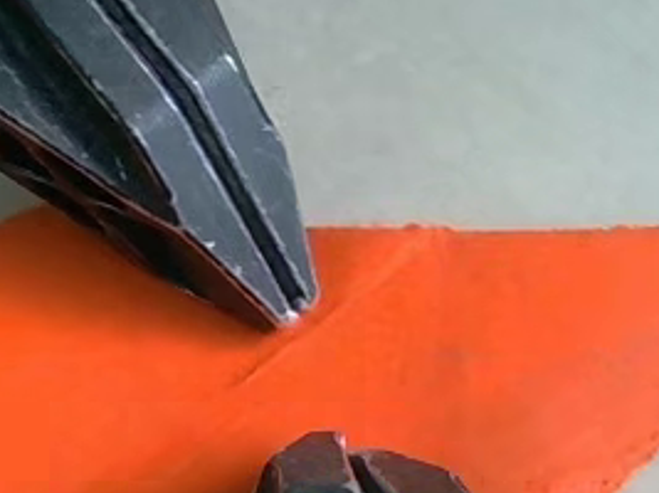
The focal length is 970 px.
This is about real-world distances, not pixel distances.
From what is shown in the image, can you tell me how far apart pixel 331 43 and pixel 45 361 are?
7.2 centimetres

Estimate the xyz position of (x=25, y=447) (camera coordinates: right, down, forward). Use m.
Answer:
(-0.035, 0.023, 0.107)

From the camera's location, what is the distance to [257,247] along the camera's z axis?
0.115m

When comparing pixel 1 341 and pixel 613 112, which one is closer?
pixel 1 341

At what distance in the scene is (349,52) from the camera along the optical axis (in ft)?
0.512

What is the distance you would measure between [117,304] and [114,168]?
0.064 ft

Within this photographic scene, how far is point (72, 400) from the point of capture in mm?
111

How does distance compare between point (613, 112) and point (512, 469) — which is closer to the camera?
point (512, 469)

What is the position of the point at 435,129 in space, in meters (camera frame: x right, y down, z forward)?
(0.015, -0.017, 0.145)

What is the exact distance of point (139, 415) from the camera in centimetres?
11.0

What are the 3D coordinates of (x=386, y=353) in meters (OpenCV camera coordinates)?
(0.007, 0.013, 0.115)

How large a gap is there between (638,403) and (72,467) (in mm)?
65

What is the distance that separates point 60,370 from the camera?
11.3 cm

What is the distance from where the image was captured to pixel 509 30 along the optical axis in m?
0.159

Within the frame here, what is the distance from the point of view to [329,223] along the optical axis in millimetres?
133

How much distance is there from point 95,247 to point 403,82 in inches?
2.17

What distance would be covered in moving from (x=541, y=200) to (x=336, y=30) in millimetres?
47

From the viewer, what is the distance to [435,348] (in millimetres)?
116

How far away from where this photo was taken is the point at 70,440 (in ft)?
0.354

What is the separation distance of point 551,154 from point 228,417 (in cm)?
6.2

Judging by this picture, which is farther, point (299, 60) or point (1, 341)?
point (299, 60)
